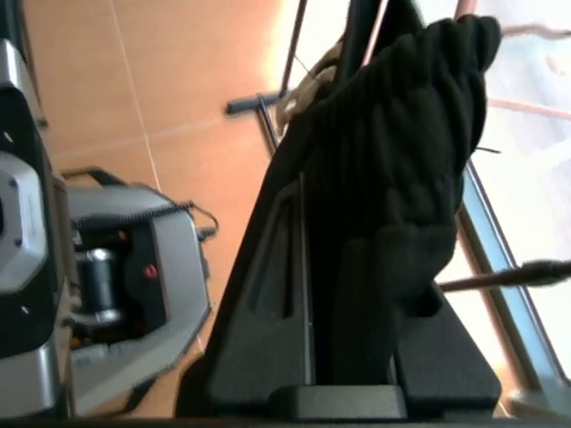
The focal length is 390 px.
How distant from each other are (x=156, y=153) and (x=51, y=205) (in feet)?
2.806

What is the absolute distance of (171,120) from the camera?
1272 mm

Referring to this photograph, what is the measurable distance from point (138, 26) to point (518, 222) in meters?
1.465

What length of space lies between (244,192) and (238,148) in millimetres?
152

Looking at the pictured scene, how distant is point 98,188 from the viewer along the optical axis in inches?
37.78

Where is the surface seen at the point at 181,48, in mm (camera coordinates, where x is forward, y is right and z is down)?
(1337, -358, -574)

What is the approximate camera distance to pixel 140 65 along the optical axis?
1.302 meters

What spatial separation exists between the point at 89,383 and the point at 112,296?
20.6 cm

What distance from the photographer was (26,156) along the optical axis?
0.406m

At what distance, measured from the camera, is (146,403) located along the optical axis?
1089mm

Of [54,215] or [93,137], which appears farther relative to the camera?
[93,137]

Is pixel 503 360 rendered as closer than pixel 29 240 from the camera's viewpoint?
No

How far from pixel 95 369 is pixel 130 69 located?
0.942 m

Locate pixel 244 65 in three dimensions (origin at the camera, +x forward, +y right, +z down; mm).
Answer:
(1351, -143, -519)

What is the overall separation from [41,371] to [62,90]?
1167mm

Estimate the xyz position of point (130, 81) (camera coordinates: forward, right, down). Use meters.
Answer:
(1.284, -0.512, -0.439)

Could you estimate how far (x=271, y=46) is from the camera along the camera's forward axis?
138.1 cm

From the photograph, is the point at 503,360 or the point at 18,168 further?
the point at 503,360

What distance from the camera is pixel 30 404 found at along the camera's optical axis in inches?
12.78

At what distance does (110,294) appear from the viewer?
3.125 ft

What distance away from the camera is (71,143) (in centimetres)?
121.1
